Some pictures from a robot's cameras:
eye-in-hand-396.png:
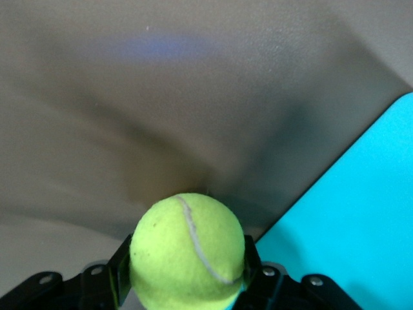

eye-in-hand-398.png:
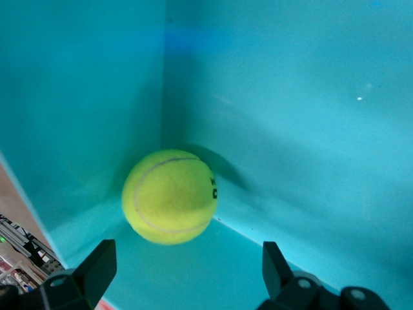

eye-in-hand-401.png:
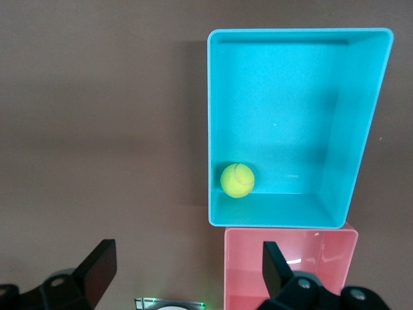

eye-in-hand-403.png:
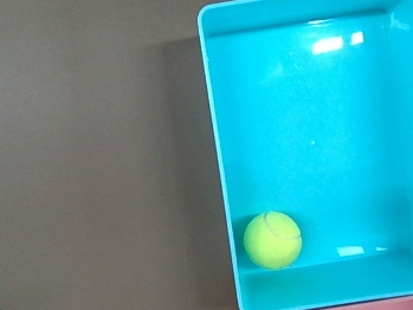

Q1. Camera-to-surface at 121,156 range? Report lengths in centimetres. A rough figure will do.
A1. 56

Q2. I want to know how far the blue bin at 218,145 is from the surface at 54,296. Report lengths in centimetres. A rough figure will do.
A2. 30

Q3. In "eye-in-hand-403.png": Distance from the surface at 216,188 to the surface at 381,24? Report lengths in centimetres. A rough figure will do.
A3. 28

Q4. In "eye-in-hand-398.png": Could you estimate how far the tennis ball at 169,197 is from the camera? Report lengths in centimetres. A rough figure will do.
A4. 15

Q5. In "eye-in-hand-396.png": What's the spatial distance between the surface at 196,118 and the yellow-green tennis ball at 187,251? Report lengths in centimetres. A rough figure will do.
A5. 7

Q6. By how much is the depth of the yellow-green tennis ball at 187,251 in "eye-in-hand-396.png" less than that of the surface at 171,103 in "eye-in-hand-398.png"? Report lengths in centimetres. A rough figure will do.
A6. 6

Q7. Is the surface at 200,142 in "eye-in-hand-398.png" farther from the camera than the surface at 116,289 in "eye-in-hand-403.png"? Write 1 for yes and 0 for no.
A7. 0

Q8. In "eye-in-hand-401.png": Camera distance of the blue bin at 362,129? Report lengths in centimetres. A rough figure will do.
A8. 38

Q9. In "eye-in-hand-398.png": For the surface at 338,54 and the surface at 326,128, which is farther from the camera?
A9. surface at 326,128

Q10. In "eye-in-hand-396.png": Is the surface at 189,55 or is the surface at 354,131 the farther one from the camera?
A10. surface at 354,131

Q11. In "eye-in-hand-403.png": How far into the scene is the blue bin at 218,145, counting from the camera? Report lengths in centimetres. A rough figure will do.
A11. 46

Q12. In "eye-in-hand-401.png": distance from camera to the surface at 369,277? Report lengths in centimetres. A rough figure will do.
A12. 62

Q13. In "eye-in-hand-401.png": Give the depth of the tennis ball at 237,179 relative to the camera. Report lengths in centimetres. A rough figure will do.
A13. 46

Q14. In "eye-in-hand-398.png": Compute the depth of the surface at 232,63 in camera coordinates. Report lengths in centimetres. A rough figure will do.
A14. 14

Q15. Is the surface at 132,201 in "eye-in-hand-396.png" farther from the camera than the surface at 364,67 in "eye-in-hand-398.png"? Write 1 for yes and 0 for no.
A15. 1

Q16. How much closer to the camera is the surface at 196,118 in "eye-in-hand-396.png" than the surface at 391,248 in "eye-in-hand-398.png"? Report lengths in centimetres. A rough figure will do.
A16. 2

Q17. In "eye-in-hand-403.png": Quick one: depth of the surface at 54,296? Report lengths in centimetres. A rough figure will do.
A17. 57

